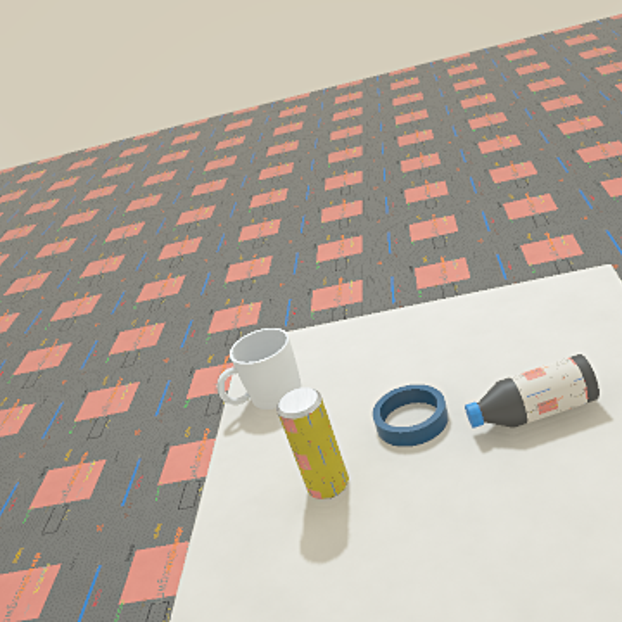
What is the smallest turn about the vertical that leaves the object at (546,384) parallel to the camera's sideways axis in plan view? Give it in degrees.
9
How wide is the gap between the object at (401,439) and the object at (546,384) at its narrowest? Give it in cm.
3.1
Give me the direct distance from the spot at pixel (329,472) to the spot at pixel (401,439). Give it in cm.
11.2
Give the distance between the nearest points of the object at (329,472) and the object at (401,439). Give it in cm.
6.8
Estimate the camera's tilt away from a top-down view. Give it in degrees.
62
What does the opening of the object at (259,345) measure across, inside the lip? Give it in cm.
8.1
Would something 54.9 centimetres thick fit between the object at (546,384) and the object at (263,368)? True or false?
false
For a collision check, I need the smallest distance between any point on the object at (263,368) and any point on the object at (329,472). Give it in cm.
16.3
